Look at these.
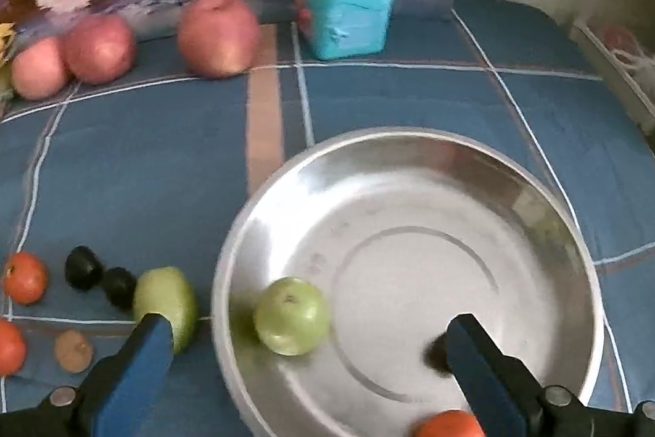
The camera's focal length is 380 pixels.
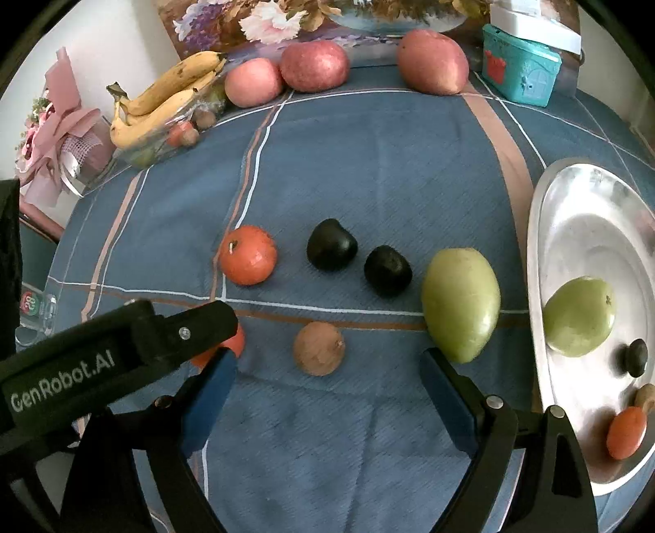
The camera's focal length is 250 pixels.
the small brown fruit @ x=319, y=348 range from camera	11.1 cm
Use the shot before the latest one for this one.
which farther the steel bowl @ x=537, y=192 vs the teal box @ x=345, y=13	the teal box
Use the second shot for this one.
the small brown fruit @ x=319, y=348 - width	2.4 cm
